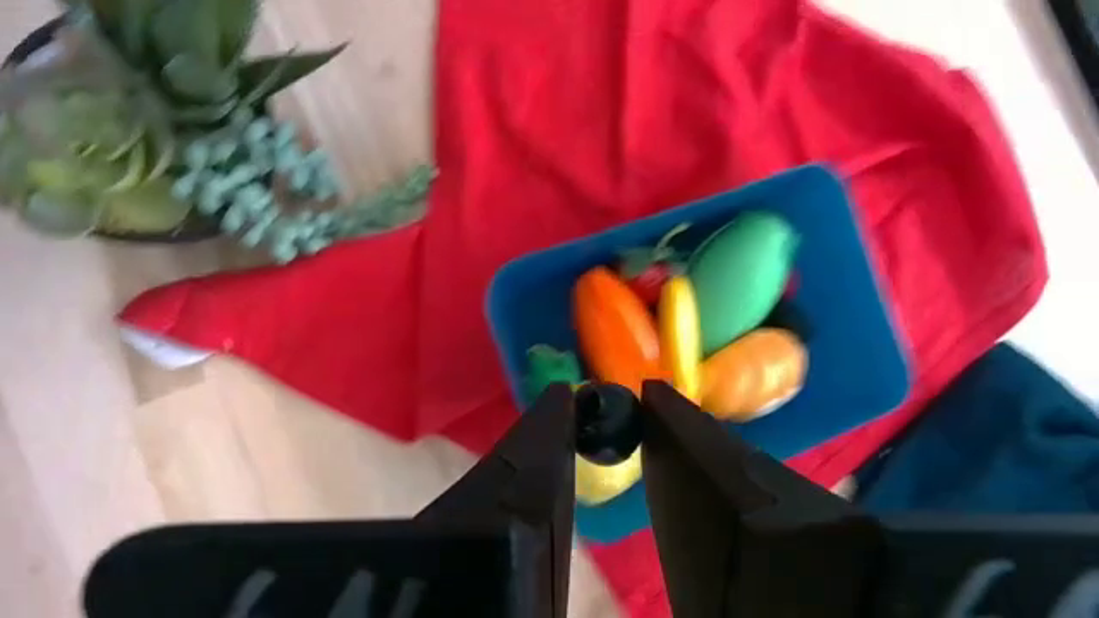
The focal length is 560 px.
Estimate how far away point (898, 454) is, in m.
0.328
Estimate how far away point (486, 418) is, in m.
0.289
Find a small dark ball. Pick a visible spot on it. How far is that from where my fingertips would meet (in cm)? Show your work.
Where the fingertips would meet: at (614, 405), depth: about 10.9 cm
Small dark ball: at (608, 405), depth: about 10.0 cm
Ahead = object depth - fingertip depth = 10.0 - 10.9 = -0.9 cm
Right of the fingertips: about -0.2 cm
Down from the fingertips: about -0.1 cm
Distance = sqrt(ahead^2 + right^2 + down^2) = sqrt((-0.9)^2 + (-0.2)^2 + (-0.1)^2) = 0.9 cm
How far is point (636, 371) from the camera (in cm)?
26.8
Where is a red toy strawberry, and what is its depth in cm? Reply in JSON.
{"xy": [649, 265], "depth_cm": 28.2}
